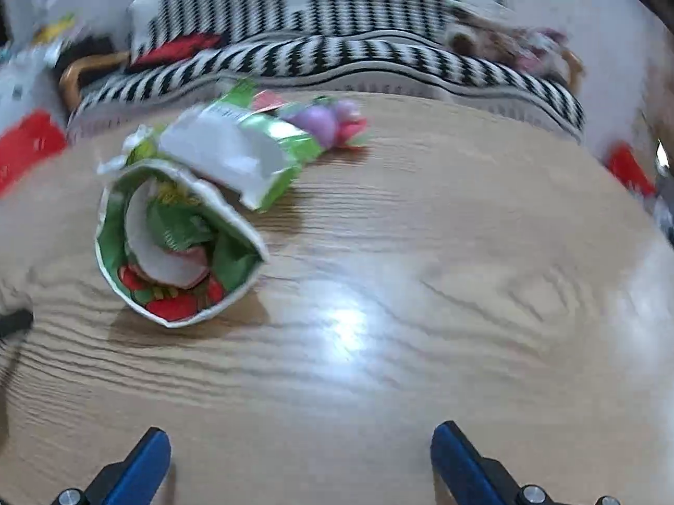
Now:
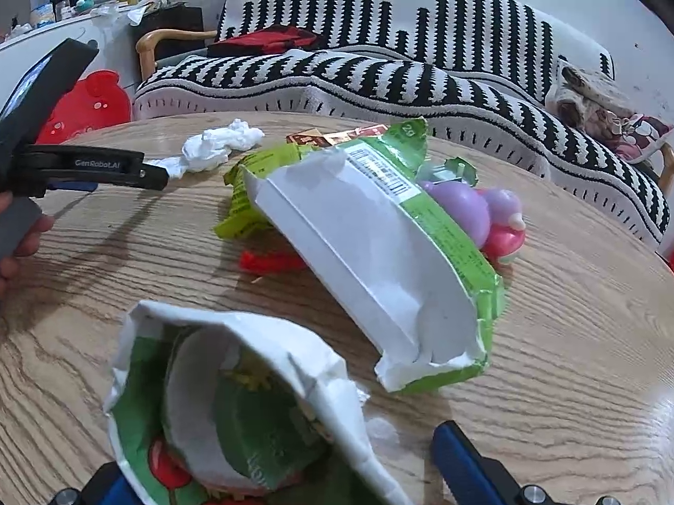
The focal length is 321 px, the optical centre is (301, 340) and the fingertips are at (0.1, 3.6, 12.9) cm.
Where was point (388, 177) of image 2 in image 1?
[235, 112]
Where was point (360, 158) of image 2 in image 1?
[217, 107]
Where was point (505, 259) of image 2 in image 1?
[354, 142]
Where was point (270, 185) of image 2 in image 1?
[166, 135]
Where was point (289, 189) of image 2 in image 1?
[175, 133]
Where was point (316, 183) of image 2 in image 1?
[188, 125]
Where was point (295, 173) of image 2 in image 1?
[177, 125]
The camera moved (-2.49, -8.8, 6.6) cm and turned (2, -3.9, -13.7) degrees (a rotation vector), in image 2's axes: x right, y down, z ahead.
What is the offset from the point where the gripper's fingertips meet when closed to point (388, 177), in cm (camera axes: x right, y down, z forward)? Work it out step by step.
Match in image 1: (235, 112)
Lens distortion: too large to triangulate
Depth by eye ≈ 11.9 cm
Right of the camera ≈ 3.7 cm
Down from the camera ≈ -6.9 cm
From the fingertips = (right, down, depth) - fingertips = (3.7, -6.9, 11.9) - (0.1, 3.6, 12.9) = (3.6, -10.5, -1.0) cm
Between the fingers? no
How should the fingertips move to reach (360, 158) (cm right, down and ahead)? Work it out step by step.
Match in image 1: (217, 107)
Lens distortion: too large to triangulate
Depth by eye ≈ 12.3 cm
Right of the camera ≈ 2.6 cm
Down from the camera ≈ -8.1 cm
From the fingertips = (right, down, depth) - fingertips = (2.6, -8.1, 12.3) - (0.1, 3.6, 12.9) = (2.5, -11.7, -0.6) cm
Between the fingers? no
